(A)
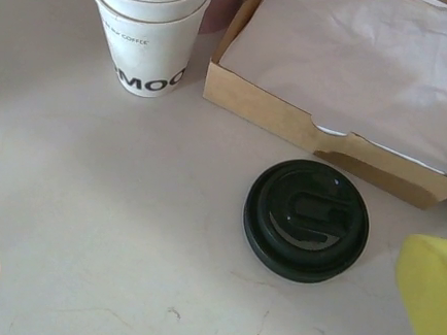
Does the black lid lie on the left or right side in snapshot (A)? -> right
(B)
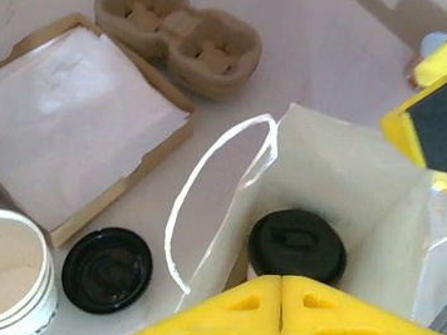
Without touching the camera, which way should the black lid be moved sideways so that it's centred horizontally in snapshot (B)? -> right
